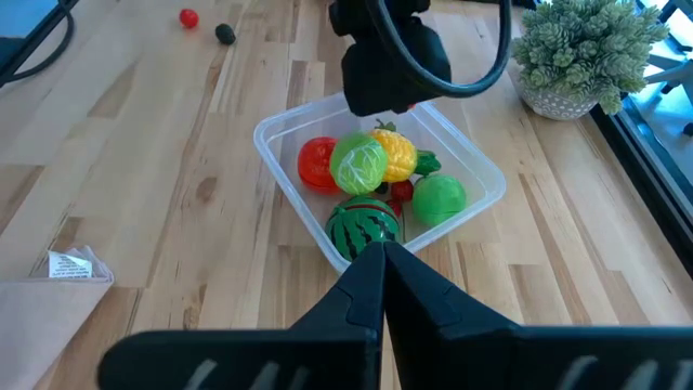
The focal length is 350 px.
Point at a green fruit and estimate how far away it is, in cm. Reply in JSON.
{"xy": [360, 156], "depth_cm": 28.5}
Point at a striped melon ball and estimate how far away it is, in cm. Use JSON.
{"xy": [362, 222], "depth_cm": 27.5}
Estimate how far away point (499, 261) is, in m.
0.35
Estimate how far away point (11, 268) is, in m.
0.29
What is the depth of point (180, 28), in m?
0.53
